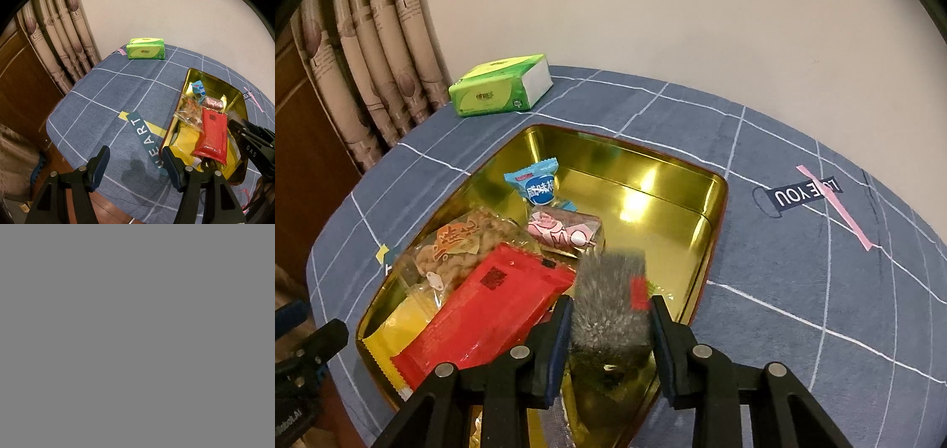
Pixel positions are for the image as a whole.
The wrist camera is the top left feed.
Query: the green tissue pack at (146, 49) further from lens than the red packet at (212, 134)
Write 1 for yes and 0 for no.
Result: 1
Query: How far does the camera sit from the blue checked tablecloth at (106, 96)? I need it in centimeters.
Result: That's 26.2 centimeters.
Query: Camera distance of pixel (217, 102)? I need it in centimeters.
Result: Pixel (217, 102) sits about 17.9 centimeters away.
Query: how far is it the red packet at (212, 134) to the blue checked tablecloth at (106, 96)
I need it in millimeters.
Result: About 248 millimeters apart.
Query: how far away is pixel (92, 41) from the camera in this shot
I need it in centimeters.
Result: The camera is 60.8 centimeters from pixel (92, 41).
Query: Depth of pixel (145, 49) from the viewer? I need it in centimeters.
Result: Its depth is about 30.4 centimeters.
